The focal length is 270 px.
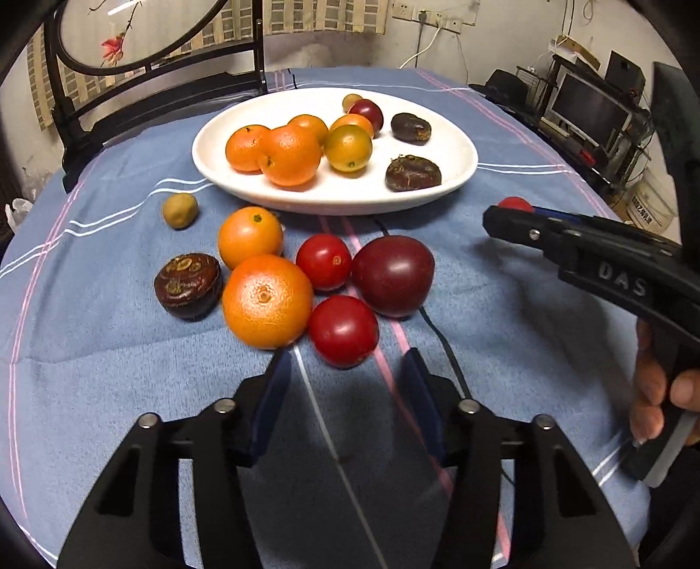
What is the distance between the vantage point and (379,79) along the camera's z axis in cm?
42.9

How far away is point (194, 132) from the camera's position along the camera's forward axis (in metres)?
0.270

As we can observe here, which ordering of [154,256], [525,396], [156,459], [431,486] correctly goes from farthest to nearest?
[154,256] → [525,396] → [431,486] → [156,459]

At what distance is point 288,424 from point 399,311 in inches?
2.86

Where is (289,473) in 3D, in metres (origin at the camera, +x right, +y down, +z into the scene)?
(-0.024, 0.079, 0.094)

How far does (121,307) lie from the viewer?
12.9cm

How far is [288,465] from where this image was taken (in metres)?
0.096

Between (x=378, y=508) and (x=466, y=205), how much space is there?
0.216 metres

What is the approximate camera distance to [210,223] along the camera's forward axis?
172mm

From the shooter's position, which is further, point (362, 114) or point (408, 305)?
point (362, 114)

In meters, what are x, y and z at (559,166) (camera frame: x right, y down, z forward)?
(0.306, -0.175, 0.264)

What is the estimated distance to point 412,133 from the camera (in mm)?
232

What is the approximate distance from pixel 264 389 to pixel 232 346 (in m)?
0.049

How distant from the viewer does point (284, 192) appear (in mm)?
136

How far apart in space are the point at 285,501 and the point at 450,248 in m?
0.172

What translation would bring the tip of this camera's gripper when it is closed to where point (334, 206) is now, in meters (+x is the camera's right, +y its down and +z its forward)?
(-0.006, -0.079, 0.011)

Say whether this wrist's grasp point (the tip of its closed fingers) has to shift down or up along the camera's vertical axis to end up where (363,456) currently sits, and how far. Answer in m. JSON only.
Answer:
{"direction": "down", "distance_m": 0.038}

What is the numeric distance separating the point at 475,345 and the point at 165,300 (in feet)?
0.543

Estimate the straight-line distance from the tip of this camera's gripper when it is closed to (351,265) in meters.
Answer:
0.046

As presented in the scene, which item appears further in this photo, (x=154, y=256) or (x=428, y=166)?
(x=428, y=166)

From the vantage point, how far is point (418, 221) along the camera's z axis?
183 millimetres

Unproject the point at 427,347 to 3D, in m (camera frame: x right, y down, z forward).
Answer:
(0.041, 0.030, 0.130)

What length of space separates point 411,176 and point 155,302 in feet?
0.609

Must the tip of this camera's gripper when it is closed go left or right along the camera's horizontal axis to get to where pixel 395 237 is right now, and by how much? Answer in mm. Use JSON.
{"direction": "right", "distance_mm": 24}

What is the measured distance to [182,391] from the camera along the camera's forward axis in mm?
109

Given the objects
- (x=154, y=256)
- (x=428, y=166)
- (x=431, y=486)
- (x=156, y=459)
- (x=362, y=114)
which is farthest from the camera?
(x=362, y=114)
